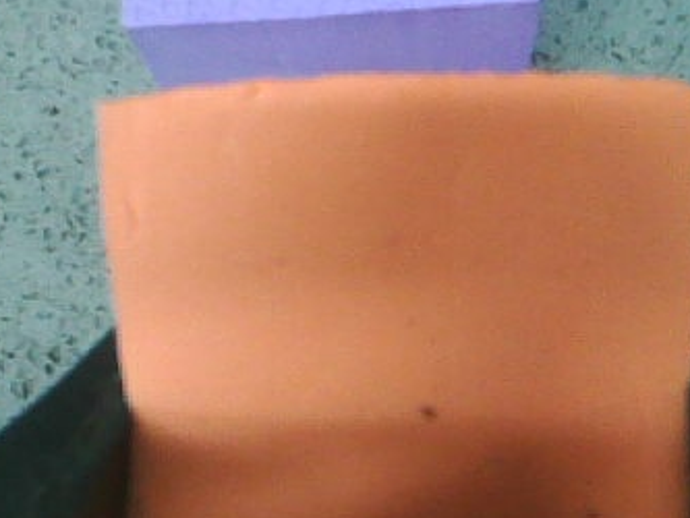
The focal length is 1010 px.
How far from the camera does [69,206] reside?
0.664 ft

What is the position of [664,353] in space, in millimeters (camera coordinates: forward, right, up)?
(95, 30, -9)

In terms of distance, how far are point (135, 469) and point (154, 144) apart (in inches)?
1.16

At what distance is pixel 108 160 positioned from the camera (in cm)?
9.4

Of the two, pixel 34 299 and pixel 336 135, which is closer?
pixel 336 135

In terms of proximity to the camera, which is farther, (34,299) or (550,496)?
(34,299)

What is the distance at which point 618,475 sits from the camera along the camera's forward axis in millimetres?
95

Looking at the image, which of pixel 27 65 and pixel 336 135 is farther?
pixel 27 65

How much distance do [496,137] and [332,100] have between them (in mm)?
15

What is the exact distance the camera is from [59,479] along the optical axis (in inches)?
3.33

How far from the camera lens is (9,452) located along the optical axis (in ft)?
0.289

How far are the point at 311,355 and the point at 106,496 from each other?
0.021 metres

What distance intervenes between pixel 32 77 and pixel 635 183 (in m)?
0.153

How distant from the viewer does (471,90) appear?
91 mm

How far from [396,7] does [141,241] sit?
0.205 feet

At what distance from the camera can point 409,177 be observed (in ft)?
0.301

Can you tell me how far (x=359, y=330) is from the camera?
93mm

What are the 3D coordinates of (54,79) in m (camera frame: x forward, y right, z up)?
(0.211, -0.060, 0.037)

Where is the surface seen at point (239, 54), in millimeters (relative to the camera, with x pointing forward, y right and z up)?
(152, -16, 31)

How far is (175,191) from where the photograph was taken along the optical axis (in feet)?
0.306

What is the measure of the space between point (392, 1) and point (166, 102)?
5.8 centimetres
